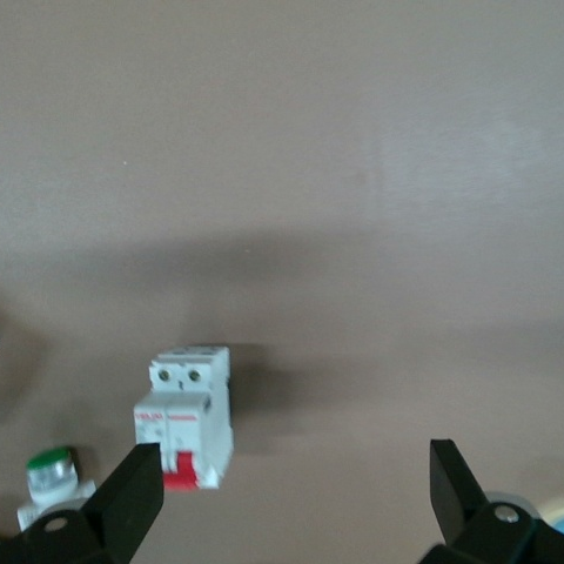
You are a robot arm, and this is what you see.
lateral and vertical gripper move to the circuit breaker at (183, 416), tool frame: 65 millimetres to the left, then 21 millimetres down.
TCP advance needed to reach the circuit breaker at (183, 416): 79 millimetres.
